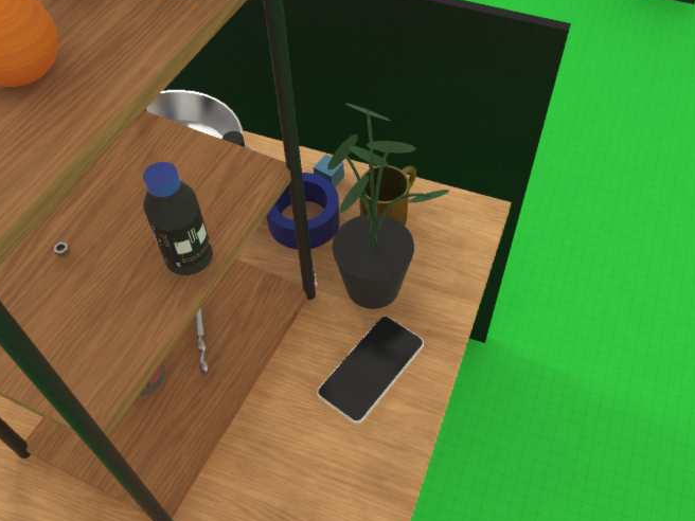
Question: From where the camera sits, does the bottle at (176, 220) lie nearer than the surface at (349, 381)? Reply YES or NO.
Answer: YES

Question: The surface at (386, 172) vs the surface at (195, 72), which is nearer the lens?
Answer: the surface at (386, 172)

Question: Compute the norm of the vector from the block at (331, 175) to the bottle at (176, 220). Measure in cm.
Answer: about 48.4 centimetres

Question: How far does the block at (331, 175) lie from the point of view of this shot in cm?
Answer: about 112.7 centimetres

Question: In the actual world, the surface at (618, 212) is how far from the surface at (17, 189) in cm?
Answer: about 209.3 centimetres

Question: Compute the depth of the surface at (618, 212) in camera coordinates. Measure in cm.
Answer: about 227.6 centimetres

